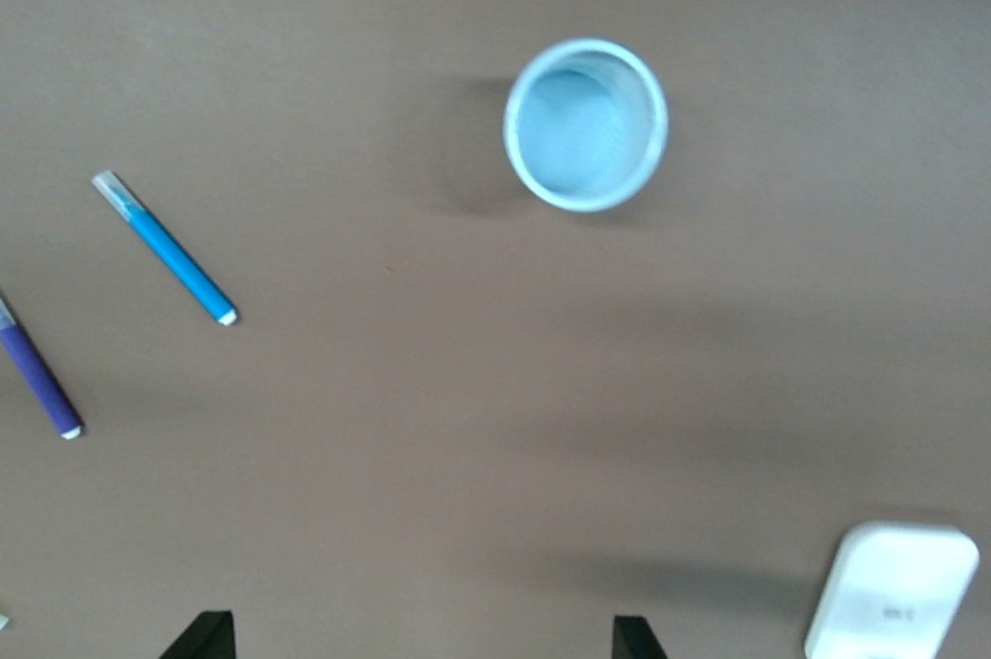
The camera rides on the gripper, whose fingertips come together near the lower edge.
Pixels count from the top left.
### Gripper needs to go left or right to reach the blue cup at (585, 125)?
right

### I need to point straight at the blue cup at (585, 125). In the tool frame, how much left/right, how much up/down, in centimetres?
9.2 right, then 21.6 up

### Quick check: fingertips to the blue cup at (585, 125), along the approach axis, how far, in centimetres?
30.8

